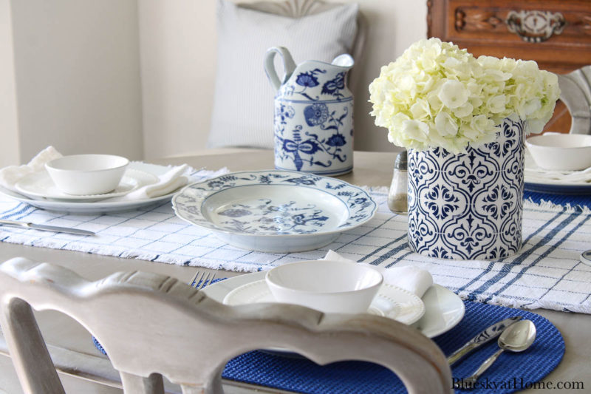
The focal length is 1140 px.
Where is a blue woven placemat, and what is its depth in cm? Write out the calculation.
Position in the image: (388, 382)
Edges: (100, 349), (562, 345)
Size in pixels = sqrt((562 - 100)^2 + (349 - 345)^2) = 462 px
Actual size: about 44.4 cm
Depth = focal length * actual size / size in pixels = 1140 * 44.4 / 462 = 109.6 cm
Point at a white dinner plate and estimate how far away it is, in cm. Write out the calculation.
Position in the image: (428, 324)
Edges: (206, 287), (463, 313)
Size in pixels = sqrt((463 - 206)^2 + (313 - 287)^2) = 258 px
Actual size: about 27.0 cm
Depth = focal length * actual size / size in pixels = 1140 * 27.0 / 258 = 119.3 cm
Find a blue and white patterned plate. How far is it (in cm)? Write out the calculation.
Position in the image: (274, 208)
Edges: (172, 205), (374, 211)
Size in pixels = sqrt((374 - 172)^2 + (211 - 205)^2) = 202 px
Actual size: about 27.7 cm
Depth = focal length * actual size / size in pixels = 1140 * 27.7 / 202 = 156.3 cm
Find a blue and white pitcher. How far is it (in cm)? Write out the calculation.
Position in the image: (312, 114)
Edges: (304, 61), (320, 174)
Size in pixels = sqrt((320 - 304)^2 + (174 - 61)^2) = 114 px
Actual size: about 17.4 cm
Depth = focal length * actual size / size in pixels = 1140 * 17.4 / 114 = 174.0 cm
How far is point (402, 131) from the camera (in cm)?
134.2
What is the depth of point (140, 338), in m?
0.953
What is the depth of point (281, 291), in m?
1.085
